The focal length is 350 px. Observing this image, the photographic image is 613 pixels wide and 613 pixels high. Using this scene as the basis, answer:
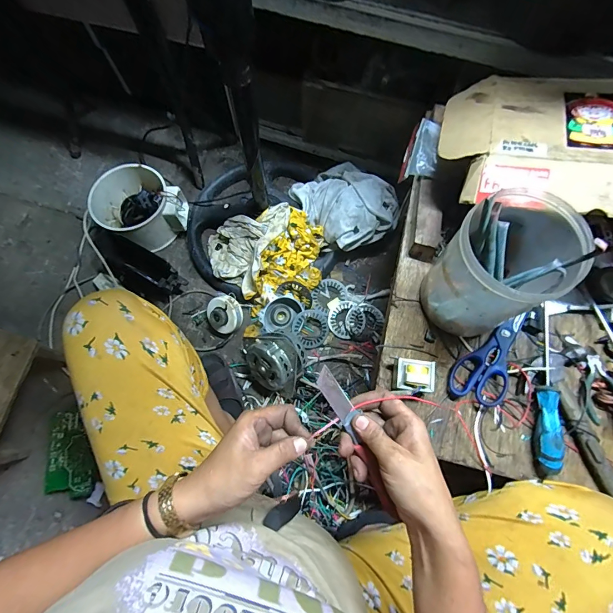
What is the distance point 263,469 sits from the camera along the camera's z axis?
29.3 centimetres

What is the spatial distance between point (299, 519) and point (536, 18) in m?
0.84

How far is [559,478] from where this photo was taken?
1.553 ft

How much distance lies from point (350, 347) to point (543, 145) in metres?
0.54

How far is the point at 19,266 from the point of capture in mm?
955

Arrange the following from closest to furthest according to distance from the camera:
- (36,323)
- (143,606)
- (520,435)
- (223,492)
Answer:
1. (143,606)
2. (223,492)
3. (520,435)
4. (36,323)

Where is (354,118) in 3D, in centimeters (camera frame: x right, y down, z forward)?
(11.7, -46.4, 87.6)

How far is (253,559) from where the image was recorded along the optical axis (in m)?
0.28

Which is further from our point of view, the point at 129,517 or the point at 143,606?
the point at 129,517

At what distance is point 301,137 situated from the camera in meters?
0.97

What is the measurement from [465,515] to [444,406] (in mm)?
139

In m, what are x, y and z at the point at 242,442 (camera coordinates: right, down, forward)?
(-0.059, 0.123, 0.307)

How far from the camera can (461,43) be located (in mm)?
635

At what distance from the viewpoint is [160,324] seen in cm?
47.5

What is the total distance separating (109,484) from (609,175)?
2.355ft

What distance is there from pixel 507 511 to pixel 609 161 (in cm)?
44.2

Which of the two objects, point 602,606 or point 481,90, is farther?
point 481,90

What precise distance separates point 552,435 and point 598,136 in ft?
1.27

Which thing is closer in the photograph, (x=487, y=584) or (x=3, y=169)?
(x=487, y=584)

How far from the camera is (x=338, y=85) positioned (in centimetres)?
79.7

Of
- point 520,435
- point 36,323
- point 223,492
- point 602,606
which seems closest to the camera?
point 223,492

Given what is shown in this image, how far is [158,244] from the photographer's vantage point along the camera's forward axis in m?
0.94

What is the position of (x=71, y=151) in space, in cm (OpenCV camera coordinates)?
(-71.2, -46.8, 104.1)
